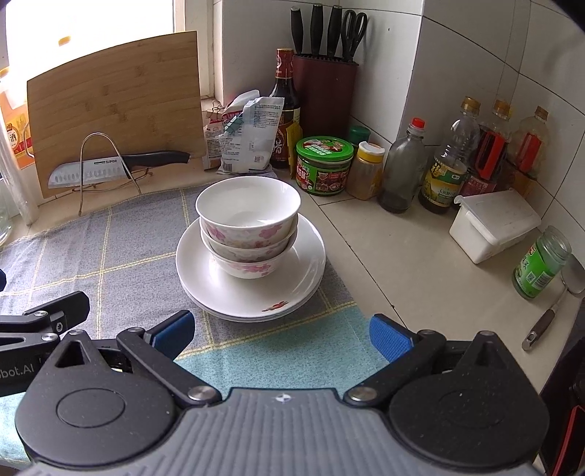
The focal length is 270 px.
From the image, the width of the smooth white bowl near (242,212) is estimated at 10 cm.
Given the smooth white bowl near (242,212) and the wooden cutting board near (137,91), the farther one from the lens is the wooden cutting board.
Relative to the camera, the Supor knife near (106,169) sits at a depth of 40 cm.
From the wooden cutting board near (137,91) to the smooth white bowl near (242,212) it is 32 cm.
